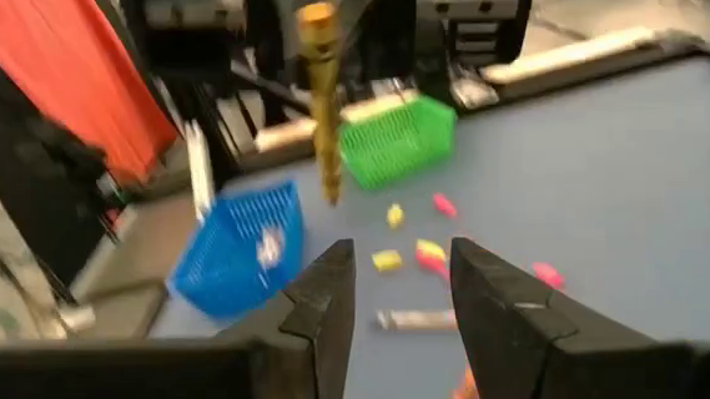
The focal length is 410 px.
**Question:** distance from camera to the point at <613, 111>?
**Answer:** 50.2 centimeters.

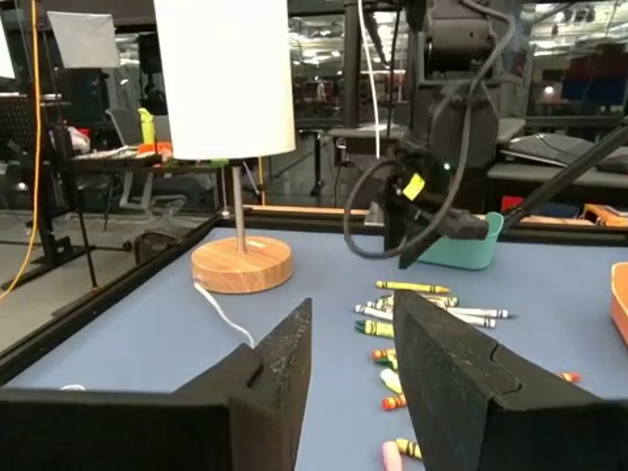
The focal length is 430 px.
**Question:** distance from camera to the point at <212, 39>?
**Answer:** 44.4 centimeters.

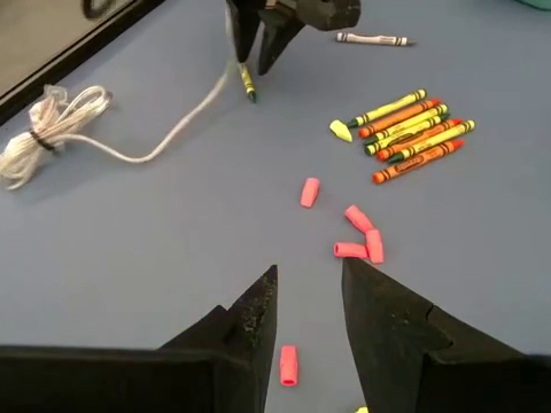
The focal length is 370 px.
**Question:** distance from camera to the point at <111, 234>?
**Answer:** 31.5 centimeters.

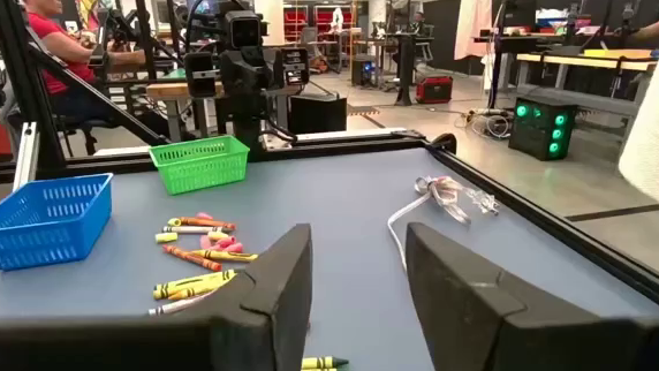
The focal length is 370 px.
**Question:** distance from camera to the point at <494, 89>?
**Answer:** 374.9 centimeters.

